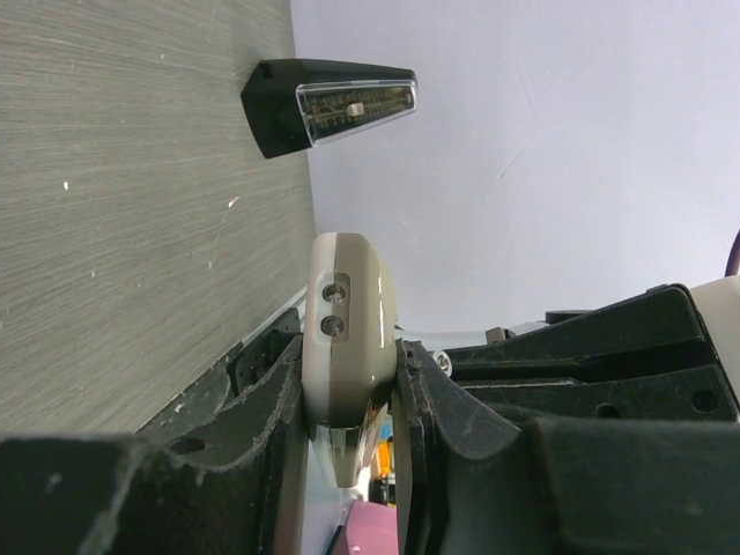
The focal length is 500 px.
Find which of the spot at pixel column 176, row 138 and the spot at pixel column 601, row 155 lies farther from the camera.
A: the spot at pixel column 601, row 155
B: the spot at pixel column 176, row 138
A: the spot at pixel column 601, row 155

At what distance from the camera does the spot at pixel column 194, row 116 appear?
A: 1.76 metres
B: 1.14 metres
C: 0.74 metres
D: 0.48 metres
D: 0.48 metres

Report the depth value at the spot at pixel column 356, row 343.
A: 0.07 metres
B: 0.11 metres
B: 0.11 metres

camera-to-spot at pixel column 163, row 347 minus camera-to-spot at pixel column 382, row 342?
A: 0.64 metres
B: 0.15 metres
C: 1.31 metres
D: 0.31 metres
D: 0.31 metres

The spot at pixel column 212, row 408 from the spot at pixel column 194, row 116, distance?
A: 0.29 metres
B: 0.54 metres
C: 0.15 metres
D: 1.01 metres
A: 0.29 metres

